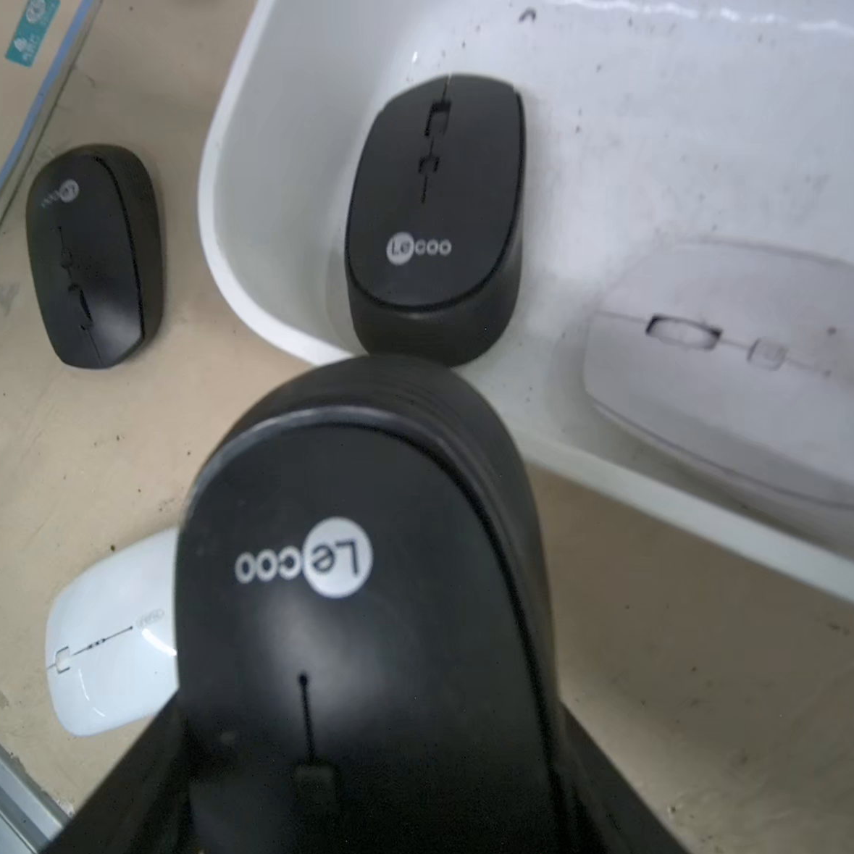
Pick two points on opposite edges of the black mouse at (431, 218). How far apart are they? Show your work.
True size ≈ 5.6 cm
Edge pixels: (347, 216), (519, 222)
Apparent size = sqrt((519 - 347)^2 + (222 - 216)^2) = 172 px
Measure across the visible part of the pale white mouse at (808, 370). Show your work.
True size ≈ 5.9 cm
Edge pixels: (775, 500), (837, 262)
Apparent size = sqrt((837 - 775)^2 + (500 - 262)^2) = 246 px
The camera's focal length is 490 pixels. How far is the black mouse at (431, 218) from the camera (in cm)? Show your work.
Depth = focal length * true size / apparent size = 490 * 5.6 / 172 = 16.0 cm
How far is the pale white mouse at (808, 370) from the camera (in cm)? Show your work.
Depth = focal length * true size / apparent size = 490 * 5.9 / 246 = 11.8 cm
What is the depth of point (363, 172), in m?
0.17
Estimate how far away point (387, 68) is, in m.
0.20
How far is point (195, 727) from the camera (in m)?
0.07
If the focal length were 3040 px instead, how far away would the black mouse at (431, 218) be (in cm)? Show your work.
Depth = focal length * true size / apparent size = 3040 * 5.6 / 172 = 99.0 cm
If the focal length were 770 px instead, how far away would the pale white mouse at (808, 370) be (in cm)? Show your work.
Depth = focal length * true size / apparent size = 770 * 5.9 / 246 = 18.5 cm
